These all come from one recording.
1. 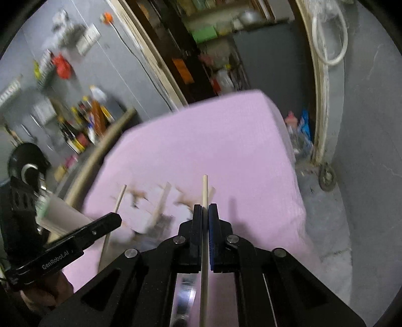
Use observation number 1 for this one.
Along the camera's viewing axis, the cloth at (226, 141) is 252 mm out.
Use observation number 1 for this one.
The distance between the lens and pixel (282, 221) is 138 mm.
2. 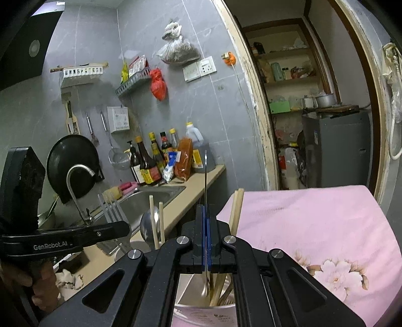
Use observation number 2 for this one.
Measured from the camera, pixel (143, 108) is 888 mm away.
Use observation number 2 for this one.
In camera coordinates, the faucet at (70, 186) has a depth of 461 mm.
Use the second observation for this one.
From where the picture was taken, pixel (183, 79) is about 702 mm away.
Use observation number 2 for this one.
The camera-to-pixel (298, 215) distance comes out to 303 mm.
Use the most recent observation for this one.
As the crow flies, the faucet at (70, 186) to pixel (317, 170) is 1536 mm.
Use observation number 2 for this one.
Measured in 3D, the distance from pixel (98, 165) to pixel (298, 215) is 865 mm.
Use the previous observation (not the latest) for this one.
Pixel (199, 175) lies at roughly 228 mm from the camera.
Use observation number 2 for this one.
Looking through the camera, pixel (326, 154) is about 801 mm away.
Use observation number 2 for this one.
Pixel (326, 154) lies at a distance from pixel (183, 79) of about 1010 mm.
